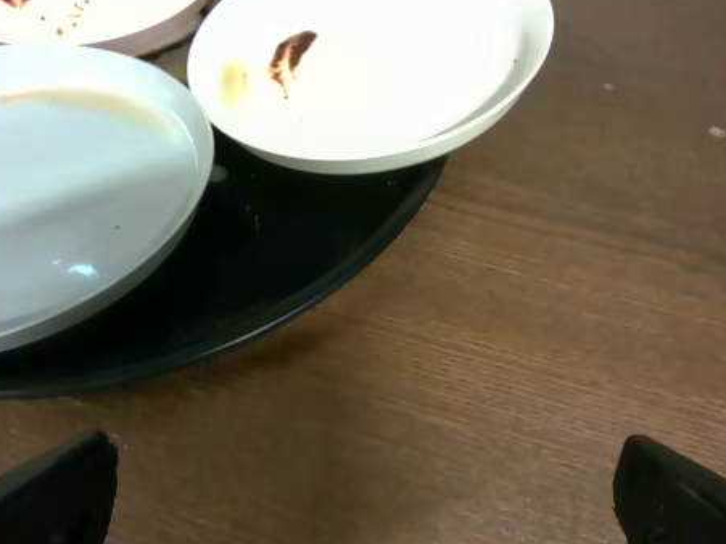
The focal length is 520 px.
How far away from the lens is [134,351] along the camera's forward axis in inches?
7.86

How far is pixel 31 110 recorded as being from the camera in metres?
0.26

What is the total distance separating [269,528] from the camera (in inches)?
6.86

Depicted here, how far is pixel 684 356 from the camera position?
21.8 centimetres

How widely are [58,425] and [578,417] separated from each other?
0.19m

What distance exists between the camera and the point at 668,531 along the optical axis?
0.261 ft

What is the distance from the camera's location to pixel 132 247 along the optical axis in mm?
214

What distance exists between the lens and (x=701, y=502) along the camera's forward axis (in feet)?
0.23

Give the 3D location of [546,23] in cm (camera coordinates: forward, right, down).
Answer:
(24.5, 8.7, -11.8)

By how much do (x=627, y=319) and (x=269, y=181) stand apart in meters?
0.17

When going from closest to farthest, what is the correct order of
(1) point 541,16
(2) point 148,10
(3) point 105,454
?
(3) point 105,454 < (1) point 541,16 < (2) point 148,10

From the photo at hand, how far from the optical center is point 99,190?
0.763 ft

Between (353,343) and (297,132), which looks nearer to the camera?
(353,343)

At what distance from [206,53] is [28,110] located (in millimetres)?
95

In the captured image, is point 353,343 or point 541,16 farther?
point 541,16

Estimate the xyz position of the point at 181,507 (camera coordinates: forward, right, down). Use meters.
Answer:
(0.176, -0.062, 0.080)

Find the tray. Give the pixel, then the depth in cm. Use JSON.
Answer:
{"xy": [272, 287], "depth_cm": 21.9}

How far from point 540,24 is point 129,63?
0.21 meters
